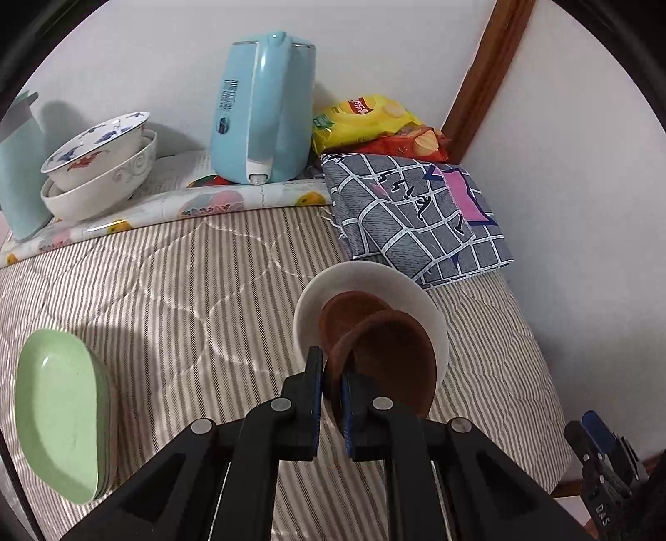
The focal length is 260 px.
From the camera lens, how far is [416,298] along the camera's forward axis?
0.208 metres

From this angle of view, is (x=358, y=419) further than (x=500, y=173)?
No

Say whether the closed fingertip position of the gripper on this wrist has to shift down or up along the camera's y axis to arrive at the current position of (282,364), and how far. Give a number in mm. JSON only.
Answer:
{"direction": "down", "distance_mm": 29}

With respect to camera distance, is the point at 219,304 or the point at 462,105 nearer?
the point at 219,304

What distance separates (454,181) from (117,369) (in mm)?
479

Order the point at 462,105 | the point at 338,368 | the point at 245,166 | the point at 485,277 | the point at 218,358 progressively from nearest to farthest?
1. the point at 338,368
2. the point at 218,358
3. the point at 245,166
4. the point at 485,277
5. the point at 462,105

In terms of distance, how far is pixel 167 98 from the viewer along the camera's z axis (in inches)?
10.26

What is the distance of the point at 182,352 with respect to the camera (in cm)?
18.9

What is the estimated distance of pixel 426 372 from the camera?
130mm

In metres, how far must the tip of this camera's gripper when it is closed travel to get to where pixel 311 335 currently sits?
0.046

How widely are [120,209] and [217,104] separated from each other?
0.592ft

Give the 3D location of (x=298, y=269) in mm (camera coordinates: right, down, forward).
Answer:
(-31, -20, 264)

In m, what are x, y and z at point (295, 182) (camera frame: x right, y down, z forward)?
(-0.041, -0.133, 0.298)

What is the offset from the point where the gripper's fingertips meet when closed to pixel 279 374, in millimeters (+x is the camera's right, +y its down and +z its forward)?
(-40, 36, 71)

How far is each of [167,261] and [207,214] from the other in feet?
0.247

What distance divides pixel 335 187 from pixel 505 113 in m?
0.445

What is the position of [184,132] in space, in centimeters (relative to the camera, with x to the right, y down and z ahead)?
(-24.7, -26.9, 32.6)

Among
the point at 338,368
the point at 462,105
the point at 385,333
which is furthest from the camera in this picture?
the point at 462,105

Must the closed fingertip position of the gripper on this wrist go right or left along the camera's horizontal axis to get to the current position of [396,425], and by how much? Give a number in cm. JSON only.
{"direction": "right", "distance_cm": 2.1}

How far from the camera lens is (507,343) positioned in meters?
0.278

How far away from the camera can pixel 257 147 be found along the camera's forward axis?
0.762 ft

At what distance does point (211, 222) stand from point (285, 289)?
0.128m

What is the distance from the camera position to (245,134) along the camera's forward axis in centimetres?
24.7

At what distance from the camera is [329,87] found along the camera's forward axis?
0.347 m

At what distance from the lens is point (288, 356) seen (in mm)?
212

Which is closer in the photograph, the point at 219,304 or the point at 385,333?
the point at 385,333

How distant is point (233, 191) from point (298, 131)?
4.44 inches
